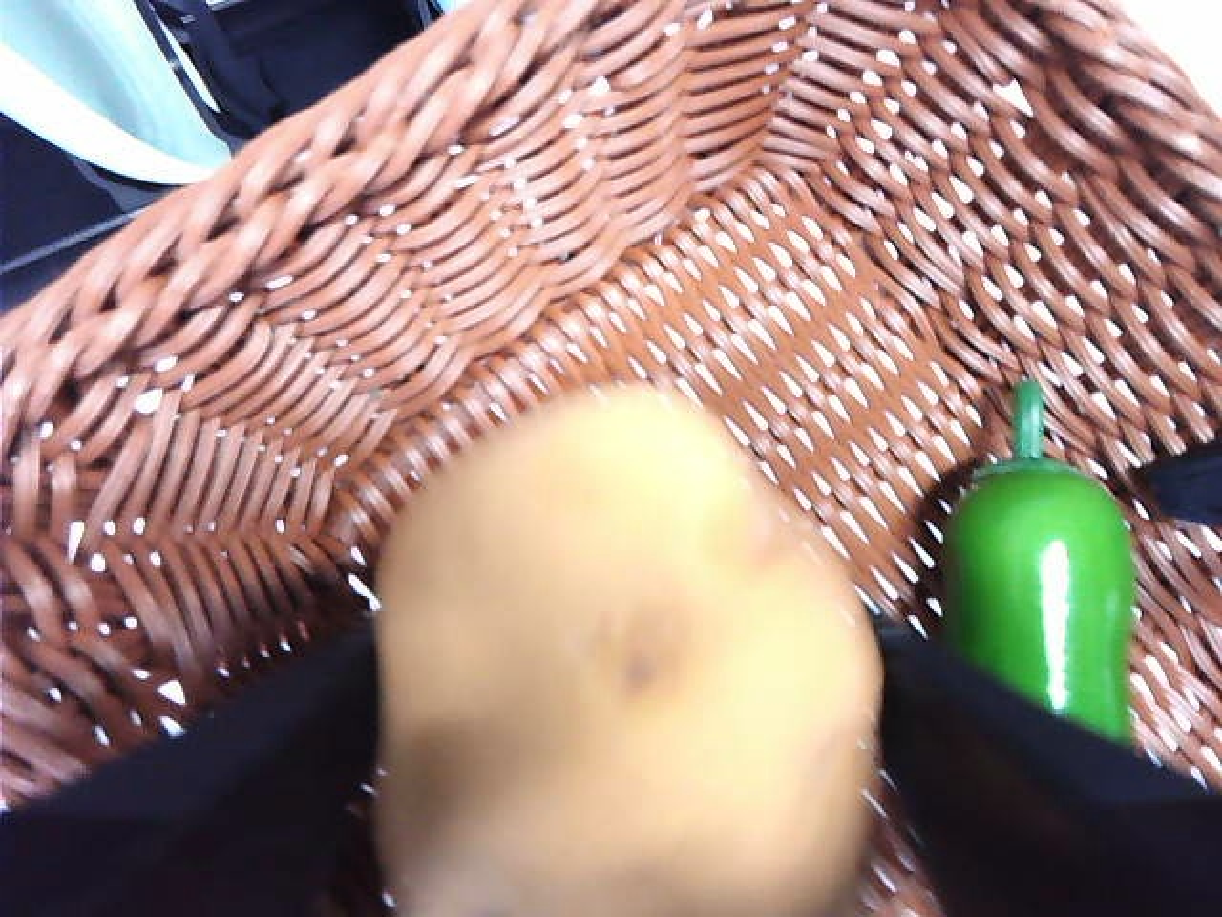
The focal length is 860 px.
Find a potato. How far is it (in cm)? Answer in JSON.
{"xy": [631, 663], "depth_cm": 9.4}
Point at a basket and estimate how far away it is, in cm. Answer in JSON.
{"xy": [833, 218], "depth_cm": 21.8}
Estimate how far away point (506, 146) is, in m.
0.184
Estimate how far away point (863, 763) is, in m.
0.103
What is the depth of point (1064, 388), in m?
0.204
